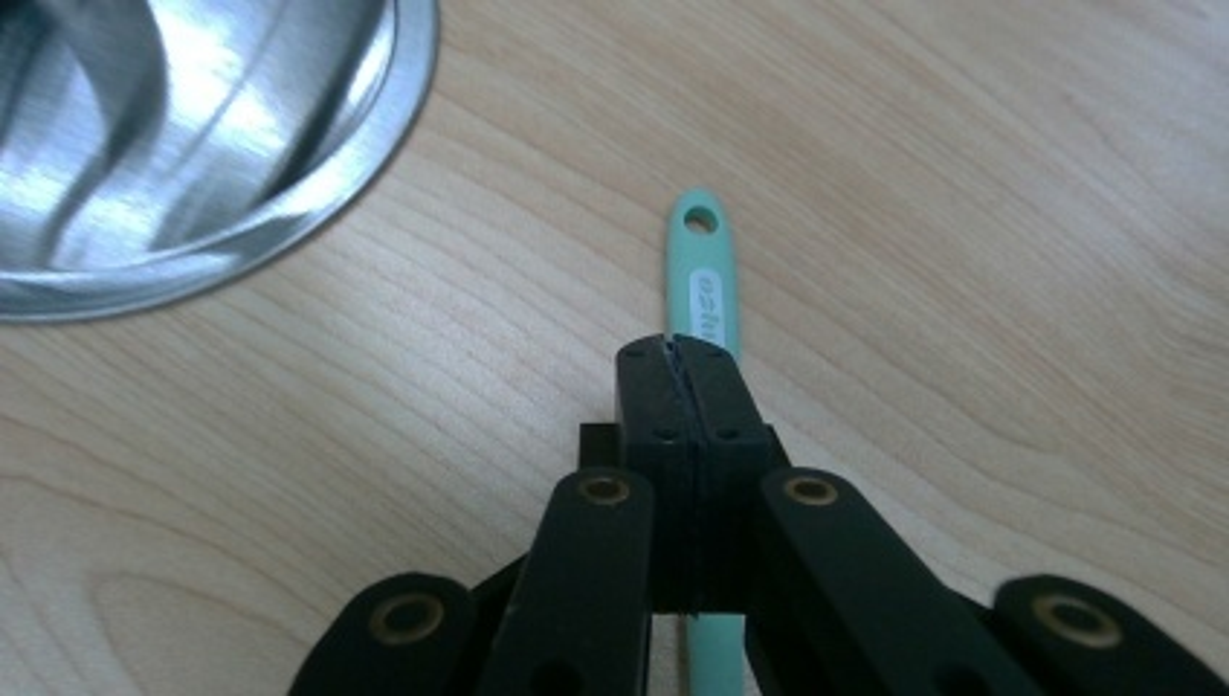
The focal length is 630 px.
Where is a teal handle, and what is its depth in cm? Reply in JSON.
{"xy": [702, 282], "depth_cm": 13.7}
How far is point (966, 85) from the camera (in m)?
0.168
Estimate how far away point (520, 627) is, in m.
0.051
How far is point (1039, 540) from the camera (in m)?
0.132
